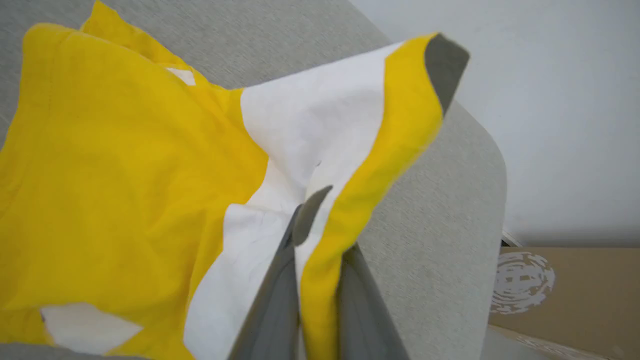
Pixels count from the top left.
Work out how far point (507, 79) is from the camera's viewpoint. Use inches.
16.0
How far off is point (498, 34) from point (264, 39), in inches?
14.3
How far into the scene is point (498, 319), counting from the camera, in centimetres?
62.6
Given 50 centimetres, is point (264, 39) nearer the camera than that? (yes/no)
Yes
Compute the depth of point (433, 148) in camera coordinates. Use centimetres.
28.9
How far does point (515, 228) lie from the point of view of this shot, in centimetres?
70.1
